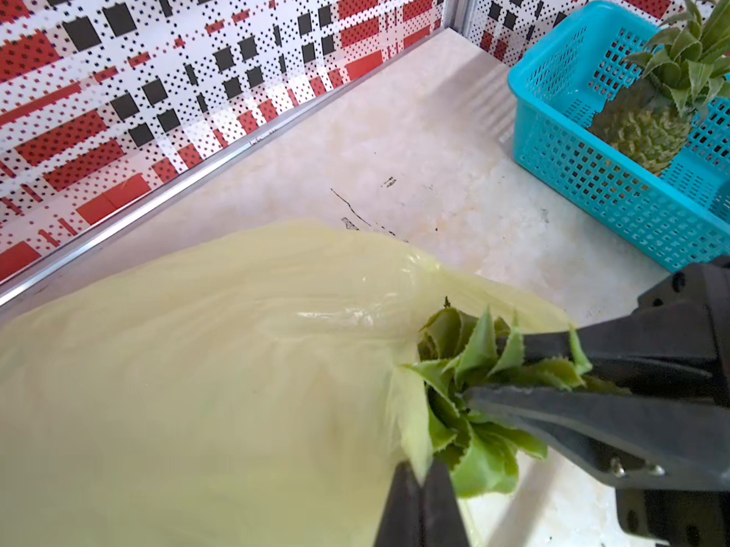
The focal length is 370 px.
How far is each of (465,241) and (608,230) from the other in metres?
0.186

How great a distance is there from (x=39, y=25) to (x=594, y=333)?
1.378 feet

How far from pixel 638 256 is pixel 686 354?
1.205 ft

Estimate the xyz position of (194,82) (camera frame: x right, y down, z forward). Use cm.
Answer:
(-17.8, -19.2, 42.9)

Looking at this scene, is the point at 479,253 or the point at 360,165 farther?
the point at 360,165

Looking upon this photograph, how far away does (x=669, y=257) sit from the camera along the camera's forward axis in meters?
0.374

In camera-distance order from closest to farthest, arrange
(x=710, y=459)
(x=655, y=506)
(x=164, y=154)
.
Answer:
(x=710, y=459) → (x=655, y=506) → (x=164, y=154)

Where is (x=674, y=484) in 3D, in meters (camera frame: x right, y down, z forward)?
(0.103, 0.066, 0.111)

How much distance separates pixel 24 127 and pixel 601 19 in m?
0.640

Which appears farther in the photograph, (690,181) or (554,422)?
(690,181)

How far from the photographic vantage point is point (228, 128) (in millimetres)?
485

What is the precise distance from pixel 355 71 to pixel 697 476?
1.905ft

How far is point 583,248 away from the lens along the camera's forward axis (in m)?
0.408

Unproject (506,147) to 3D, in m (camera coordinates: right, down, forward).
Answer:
(0.192, -0.159, 0.478)

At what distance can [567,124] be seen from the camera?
349 mm

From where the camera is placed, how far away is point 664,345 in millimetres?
116

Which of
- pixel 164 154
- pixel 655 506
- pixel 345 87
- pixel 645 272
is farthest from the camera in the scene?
pixel 345 87

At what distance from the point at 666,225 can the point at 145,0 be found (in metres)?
0.528

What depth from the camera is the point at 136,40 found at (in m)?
0.364

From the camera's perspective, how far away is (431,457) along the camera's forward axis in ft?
0.302

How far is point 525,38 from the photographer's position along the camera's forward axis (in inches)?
22.62

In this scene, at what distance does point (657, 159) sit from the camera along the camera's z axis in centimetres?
35.8

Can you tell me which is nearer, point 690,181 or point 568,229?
point 568,229
